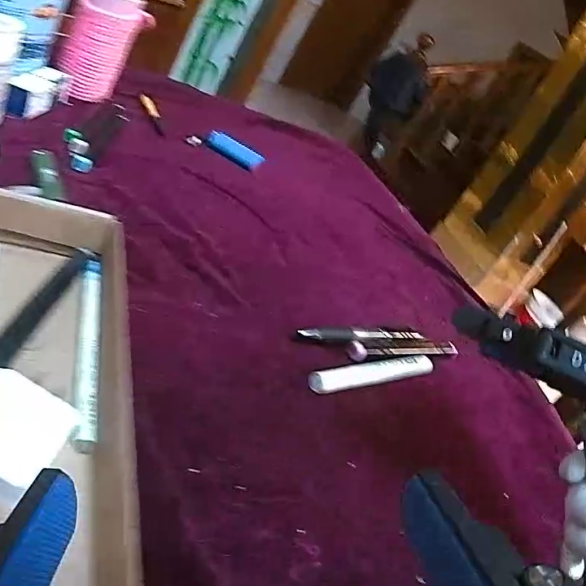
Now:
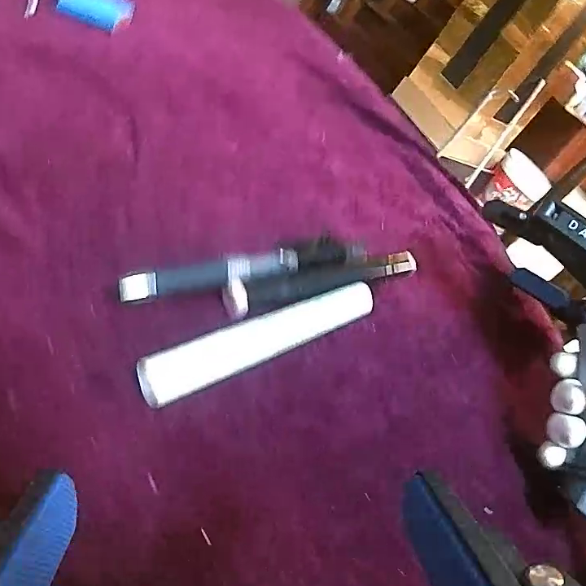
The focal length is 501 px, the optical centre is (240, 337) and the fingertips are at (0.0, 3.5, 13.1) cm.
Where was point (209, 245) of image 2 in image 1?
[341, 321]
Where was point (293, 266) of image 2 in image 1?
[388, 339]
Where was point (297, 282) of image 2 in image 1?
[388, 348]
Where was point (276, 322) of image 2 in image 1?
[381, 365]
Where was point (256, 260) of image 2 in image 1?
[368, 333]
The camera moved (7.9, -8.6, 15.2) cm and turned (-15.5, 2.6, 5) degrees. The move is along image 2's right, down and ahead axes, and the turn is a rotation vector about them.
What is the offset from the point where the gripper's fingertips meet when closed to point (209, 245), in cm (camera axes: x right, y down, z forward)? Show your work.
In image 1: (341, 321)
Lens distortion: small
Corrected for the turn = (341, 321) rotated by (15.5, -2.6, -5) degrees = (314, 173)
Disparity in x = 314 - 209 = 105 px
Pixels from centre = 314 - 240 = 74 px
Depth = (focal length * move right - pixels from centre * move ahead) / disparity = (501 * 7.9 - 74 * 15.2) / 105 = (3957.9 - 1124.8) / 105 = 2833.1 / 105 = 27.0 cm
Right of the camera = (x - centre x) * depth / focal length = (209 - 240) * 27.0 / 501 = -1.7 cm
Down from the camera = (y - centre y) * depth / focal length = (245 - 337) * 27.0 / 501 = -5.0 cm
Offset = (right, down, depth) - fingertips = (-1.7, -5.0, 27.0) - (0.0, 3.5, 13.1) = (-1.7, -8.5, 13.9) cm
Would closing now pinch that exact spot? no
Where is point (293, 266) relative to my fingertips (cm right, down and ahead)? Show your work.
In image 1: (388, 339)
Lens distortion: small
Corrected for the turn = (388, 339) rotated by (15.5, -2.6, -5) degrees = (362, 189)
Disparity in y = 189 - 266 = -77 px
Pixels from centre = 189 - 337 = -148 px
Depth = (focal length * move down - pixels from centre * move ahead) / disparity = (501 * (-8.6) - (-148) * 15.2) / (-77) = (-4308.6 - (-2249.6)) / (-77) = -2059 / (-77) = 26.7 cm
Right of the camera = (x - centre x) * depth / focal length = (293 - 240) * 26.7 / 501 = 2.8 cm
Down from the camera = (y - centre y) * depth / focal length = (266 - 337) * 26.7 / 501 = -3.8 cm
Offset = (right, down, depth) - fingertips = (2.8, -3.8, 26.7) - (0.0, 3.5, 13.1) = (2.8, -7.3, 13.6) cm
Would closing now pinch that exact spot? no
